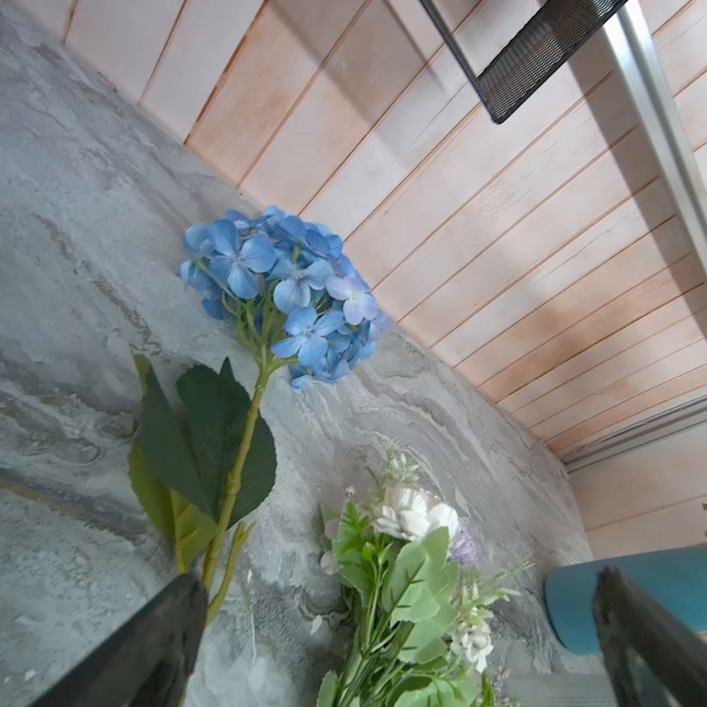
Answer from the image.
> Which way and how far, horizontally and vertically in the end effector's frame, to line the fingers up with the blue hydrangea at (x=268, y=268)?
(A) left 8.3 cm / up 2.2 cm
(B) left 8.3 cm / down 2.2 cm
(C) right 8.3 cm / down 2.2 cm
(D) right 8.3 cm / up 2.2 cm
(A) left 8.3 cm / up 2.2 cm
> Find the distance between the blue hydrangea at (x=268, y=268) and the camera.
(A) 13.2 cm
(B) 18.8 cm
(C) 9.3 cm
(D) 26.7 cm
(D) 26.7 cm
